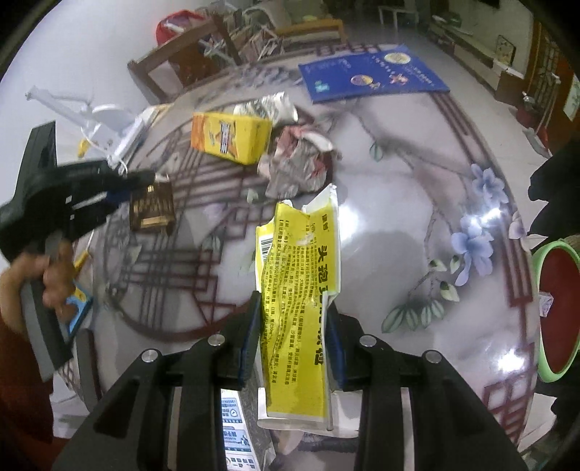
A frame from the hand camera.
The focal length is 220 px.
[request] What's the as-the-crow-flies distance from the brown pack located at (154, 207) to the yellow box located at (232, 138)? Use mm.
[reply] 123
[request] Let me know whether the brown pack located at (154, 207) is farther from the camera than 100 mm.
[reply] Yes.
[request] The patterned round table located at (398, 225) vs the yellow box located at (232, 138): is the first one nearer the camera?
[reply] Yes.
[request] Is the blue booklet located at (373, 76) nearer to the point the photo was taken from than the surface at (193, 329)?
[reply] No.
